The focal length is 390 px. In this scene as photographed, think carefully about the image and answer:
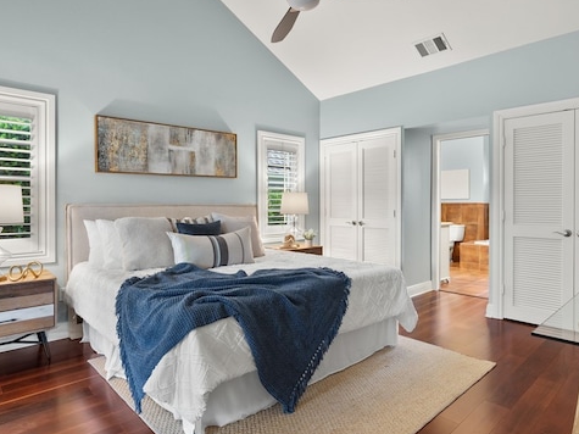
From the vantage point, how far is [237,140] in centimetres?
481

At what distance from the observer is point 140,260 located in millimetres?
3220

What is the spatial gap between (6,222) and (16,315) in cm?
69

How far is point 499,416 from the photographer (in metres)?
2.24

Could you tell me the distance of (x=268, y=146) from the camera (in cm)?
521

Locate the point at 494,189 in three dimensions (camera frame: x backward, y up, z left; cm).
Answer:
(-403, 29, -213)

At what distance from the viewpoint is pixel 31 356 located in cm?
317

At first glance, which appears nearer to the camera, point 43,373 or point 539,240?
point 43,373

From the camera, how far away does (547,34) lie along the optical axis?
3.57 metres

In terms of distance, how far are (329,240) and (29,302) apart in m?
3.76

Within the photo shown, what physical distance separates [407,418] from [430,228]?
3.48 metres

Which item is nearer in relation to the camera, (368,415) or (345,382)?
(368,415)

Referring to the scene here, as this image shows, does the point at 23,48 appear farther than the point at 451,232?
No

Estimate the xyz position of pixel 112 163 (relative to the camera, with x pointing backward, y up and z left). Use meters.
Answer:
(-3.82, 0.52, 1.72)

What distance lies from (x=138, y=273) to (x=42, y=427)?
1.13 metres

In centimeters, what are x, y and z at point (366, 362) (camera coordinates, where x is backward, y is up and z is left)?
(-296, -109, -58)

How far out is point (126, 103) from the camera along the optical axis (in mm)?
3892

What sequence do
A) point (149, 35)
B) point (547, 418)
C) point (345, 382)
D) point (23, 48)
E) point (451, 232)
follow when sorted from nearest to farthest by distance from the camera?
point (547, 418)
point (345, 382)
point (23, 48)
point (149, 35)
point (451, 232)

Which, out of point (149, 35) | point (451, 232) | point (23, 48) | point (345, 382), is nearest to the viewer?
point (345, 382)

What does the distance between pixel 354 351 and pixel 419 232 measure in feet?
8.79

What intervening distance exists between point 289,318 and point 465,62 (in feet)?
11.6

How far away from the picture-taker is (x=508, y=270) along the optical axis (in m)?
3.97

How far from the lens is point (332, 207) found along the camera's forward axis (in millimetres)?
5689
